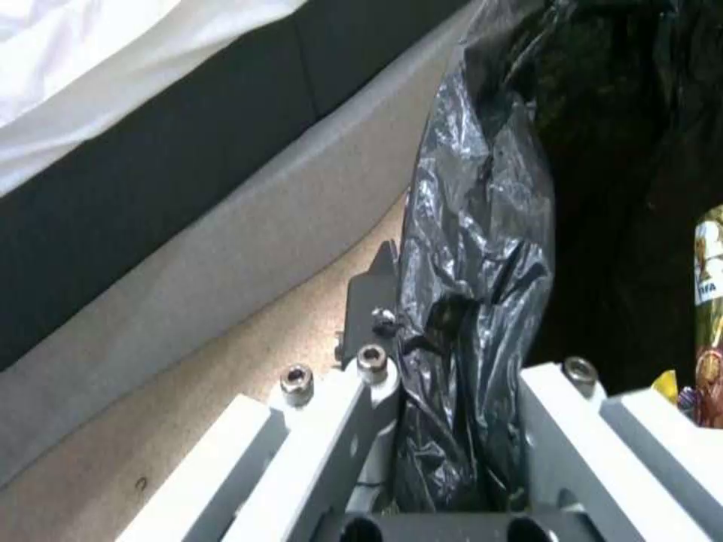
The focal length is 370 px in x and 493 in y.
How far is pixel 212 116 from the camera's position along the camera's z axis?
446mm

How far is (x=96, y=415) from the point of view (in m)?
0.550

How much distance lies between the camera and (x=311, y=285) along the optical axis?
631 millimetres

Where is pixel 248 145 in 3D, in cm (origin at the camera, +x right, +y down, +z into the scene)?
(-15.0, -13.3, 49.7)

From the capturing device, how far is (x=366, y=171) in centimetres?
62.1

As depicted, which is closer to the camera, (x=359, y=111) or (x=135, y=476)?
(x=135, y=476)

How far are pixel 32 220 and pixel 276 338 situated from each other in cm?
31.3

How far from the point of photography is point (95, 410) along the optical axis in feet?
1.782

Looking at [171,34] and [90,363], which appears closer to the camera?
[171,34]

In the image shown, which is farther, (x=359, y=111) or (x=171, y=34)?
(x=359, y=111)

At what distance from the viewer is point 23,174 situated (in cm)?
33.5

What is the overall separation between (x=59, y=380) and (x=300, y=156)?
402 mm

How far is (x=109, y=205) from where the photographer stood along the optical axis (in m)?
0.404

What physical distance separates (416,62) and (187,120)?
0.403 m

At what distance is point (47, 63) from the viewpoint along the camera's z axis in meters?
0.300

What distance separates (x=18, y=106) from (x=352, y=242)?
454mm

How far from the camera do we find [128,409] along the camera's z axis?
54.9 cm

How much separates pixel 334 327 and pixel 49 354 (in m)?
0.376

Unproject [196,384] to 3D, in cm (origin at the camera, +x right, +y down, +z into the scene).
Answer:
(-24.6, 12.4, 55.4)

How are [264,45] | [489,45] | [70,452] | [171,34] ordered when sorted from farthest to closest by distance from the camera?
[70,452] > [264,45] > [171,34] > [489,45]

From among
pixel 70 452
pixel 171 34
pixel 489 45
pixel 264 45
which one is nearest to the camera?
pixel 489 45

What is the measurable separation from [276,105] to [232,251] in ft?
0.558

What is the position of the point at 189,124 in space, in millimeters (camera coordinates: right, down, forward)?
(-201, -135, 432)
